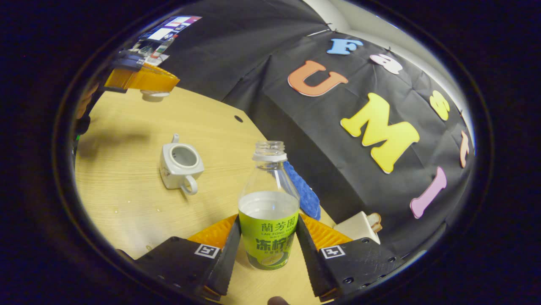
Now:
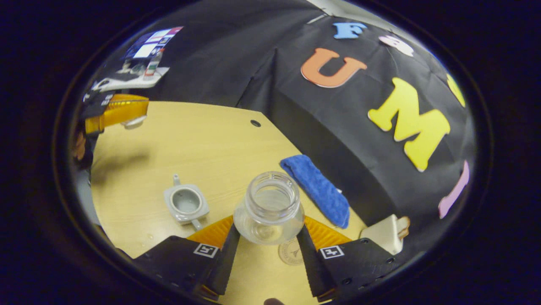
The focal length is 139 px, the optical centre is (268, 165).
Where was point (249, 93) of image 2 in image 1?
[235, 92]
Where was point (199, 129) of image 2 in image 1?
[192, 112]
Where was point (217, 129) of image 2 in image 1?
[208, 116]
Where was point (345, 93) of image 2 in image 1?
[323, 102]
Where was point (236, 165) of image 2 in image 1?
[223, 146]
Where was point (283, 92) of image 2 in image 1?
[267, 95]
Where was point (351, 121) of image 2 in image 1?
[325, 126]
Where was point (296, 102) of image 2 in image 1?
[277, 105]
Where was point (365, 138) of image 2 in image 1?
[336, 141]
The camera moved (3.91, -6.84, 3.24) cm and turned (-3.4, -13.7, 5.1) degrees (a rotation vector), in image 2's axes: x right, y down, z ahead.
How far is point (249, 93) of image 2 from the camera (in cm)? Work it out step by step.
Match in image 1: (235, 92)
Lens distortion: too large to triangulate
Depth ≈ 74.7 cm
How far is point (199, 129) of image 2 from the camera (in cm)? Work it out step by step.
Match in image 1: (192, 112)
Lens distortion: too large to triangulate
Depth ≈ 35.0 cm
